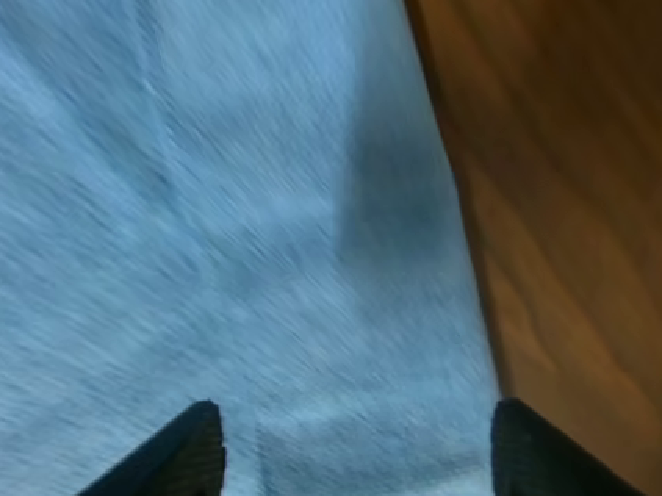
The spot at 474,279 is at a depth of 17cm.
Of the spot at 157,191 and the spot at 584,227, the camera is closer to the spot at 157,191.
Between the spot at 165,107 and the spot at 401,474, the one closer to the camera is the spot at 165,107.
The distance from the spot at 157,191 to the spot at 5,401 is 9cm.
